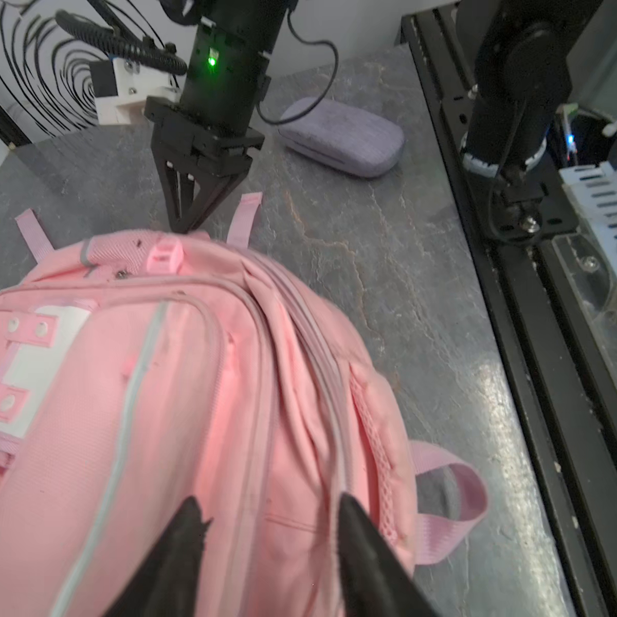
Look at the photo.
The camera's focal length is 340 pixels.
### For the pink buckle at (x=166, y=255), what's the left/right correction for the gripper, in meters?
0.08 m left

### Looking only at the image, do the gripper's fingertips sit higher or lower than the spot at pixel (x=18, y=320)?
Lower

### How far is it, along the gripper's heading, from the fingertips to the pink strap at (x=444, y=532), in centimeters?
7 cm

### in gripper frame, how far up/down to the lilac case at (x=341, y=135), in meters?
0.08 m up

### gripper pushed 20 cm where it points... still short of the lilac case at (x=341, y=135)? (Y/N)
Y

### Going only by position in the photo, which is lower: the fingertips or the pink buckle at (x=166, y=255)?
The fingertips

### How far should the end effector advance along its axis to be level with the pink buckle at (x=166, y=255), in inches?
8 in

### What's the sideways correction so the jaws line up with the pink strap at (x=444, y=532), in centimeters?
11 cm right

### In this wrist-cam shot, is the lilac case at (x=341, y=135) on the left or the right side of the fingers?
Right

